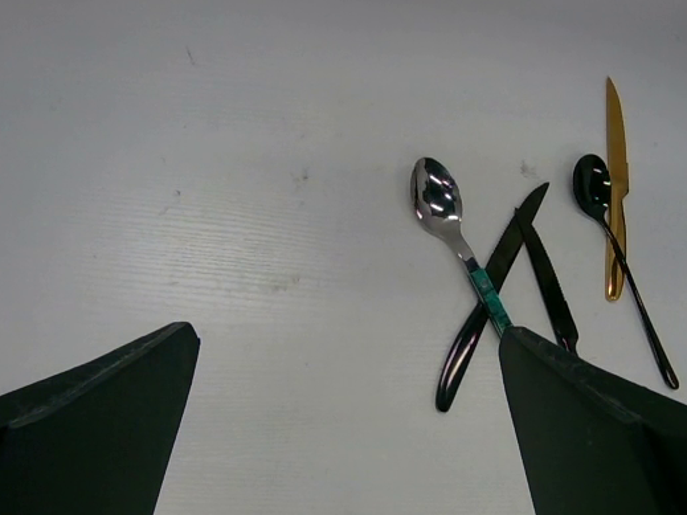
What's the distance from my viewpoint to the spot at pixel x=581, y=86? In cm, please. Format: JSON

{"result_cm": 47.4}

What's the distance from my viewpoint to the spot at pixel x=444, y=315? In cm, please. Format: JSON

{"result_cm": 39.5}

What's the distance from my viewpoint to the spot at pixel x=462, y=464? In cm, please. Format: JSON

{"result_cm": 36.8}

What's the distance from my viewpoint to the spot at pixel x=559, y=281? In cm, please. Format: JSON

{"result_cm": 41.9}

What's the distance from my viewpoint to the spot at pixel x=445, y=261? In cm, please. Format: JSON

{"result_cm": 40.7}

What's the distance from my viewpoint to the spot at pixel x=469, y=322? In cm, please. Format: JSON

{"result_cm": 39.2}

